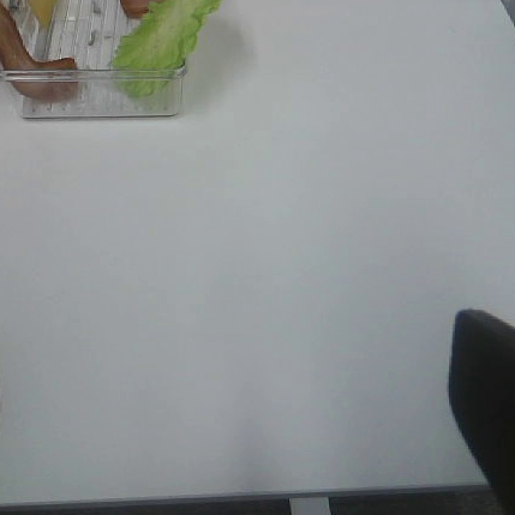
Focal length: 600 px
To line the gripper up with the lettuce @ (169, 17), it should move 3 centimetres to the left and 4 centimetres up.
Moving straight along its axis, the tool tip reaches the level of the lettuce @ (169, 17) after 36 centimetres.
